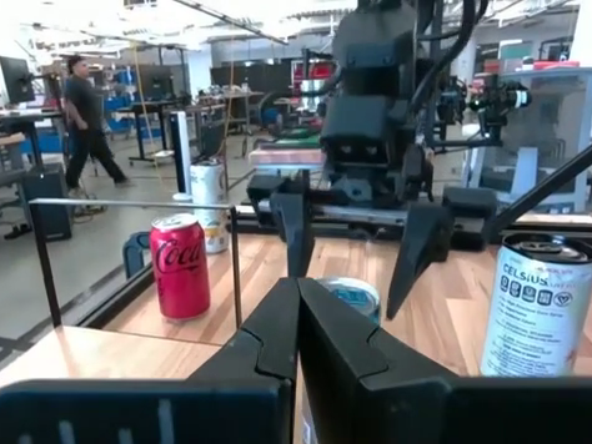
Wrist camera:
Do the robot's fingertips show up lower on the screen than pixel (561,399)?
No.
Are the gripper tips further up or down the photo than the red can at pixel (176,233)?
Down.
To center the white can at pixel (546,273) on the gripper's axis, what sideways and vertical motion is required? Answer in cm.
Right 17.1 cm / down 5.9 cm.
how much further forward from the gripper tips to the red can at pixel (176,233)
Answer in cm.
Approximately 34.0 cm.
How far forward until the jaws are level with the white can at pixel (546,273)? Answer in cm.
Approximately 13.4 cm.
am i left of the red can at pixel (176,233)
No.
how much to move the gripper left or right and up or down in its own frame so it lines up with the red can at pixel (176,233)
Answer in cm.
Left 10.9 cm / down 11.2 cm.
